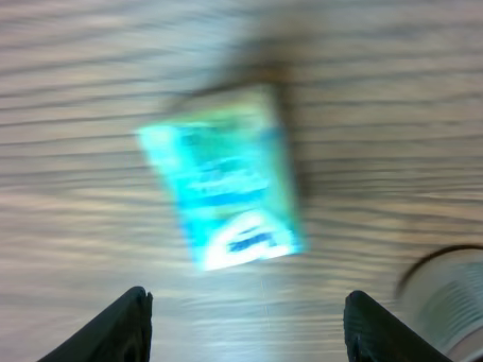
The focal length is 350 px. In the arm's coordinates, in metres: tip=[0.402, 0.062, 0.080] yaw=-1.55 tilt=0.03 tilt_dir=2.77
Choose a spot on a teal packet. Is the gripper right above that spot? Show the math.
Teal packet: pixel (213, 150)
Going straight down, the gripper lands at: (259, 205)
Gap right in the image ≈ -0.018 m
Gap up in the image ≈ 0.024 m
Image right, in the arm's axes = (cos(yaw), sin(yaw)) = (cos(-1.55), sin(-1.55)) = (0.021, -1.000)
Image up, in the arm's axes = (-sin(yaw), cos(yaw)) = (1.000, 0.021)
Move = gap right * image right + gap up * image up = -0.018 * (0.021, -1.000) + 0.024 * (1.000, 0.021) = (0.024, 0.019) m
New position = tip + move = (0.402, 0.062) + (0.024, 0.019) = (0.426, 0.081) m
Length of the move = sqrt(0.024^2 + 0.019^2) = 0.031 m
Lined up (within 0.02 m)? 0.031 >= 0.02, so no
